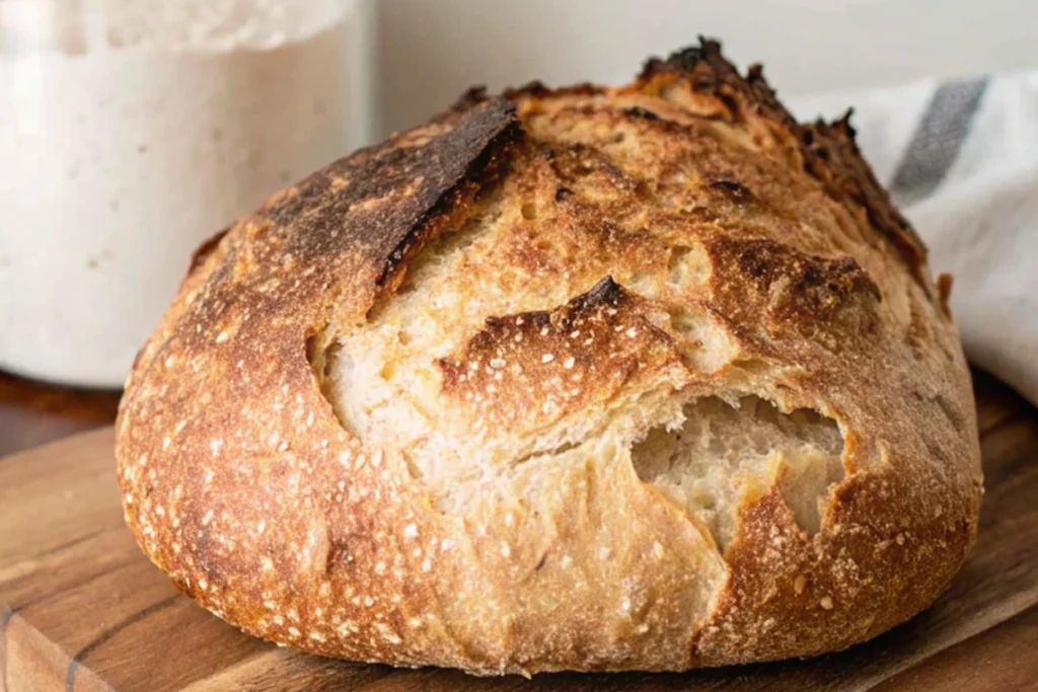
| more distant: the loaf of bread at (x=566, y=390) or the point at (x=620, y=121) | The point at (x=620, y=121) |
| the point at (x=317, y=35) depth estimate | 27.2 inches |
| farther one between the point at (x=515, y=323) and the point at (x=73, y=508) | The point at (x=73, y=508) |
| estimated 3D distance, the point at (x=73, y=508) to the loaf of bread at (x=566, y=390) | 7.5 inches |
